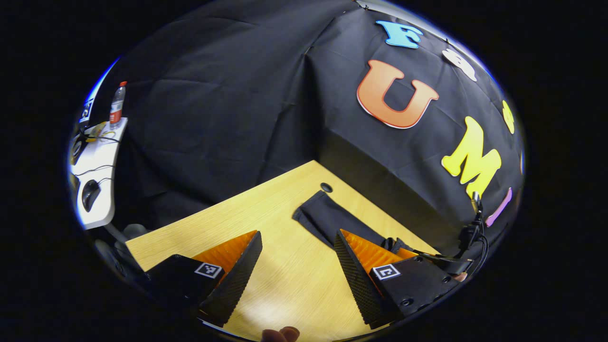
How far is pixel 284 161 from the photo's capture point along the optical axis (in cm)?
73.9

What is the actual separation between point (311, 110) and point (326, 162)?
10.24 inches

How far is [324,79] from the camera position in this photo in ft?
1.61

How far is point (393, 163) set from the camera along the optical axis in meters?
0.49

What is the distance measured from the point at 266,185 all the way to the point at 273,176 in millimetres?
374

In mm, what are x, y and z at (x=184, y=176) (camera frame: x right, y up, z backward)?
(-558, -13, -557)

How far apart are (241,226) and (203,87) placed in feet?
1.83

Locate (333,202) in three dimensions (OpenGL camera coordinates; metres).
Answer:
(0.094, -0.099, -0.458)

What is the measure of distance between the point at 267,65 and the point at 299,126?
33.8 cm

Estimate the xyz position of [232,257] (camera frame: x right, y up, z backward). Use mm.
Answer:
(-52, -69, -87)

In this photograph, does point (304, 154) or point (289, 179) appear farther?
point (304, 154)

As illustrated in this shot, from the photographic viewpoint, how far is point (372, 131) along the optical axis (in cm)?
49.9

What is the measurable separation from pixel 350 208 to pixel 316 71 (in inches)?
24.27

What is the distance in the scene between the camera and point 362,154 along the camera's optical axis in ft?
1.77

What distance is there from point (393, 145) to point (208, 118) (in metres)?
0.71

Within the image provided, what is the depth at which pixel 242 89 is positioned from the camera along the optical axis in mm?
458

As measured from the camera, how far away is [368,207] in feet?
1.84

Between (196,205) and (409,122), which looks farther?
(196,205)

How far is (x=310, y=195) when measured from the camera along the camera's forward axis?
0.46 metres

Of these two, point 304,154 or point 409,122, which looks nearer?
point 409,122

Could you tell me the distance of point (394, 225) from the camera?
532 mm

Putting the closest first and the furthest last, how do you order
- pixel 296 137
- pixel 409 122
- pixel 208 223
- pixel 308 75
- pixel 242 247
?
pixel 242 247, pixel 208 223, pixel 409 122, pixel 308 75, pixel 296 137

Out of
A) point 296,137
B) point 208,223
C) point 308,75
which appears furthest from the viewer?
point 296,137
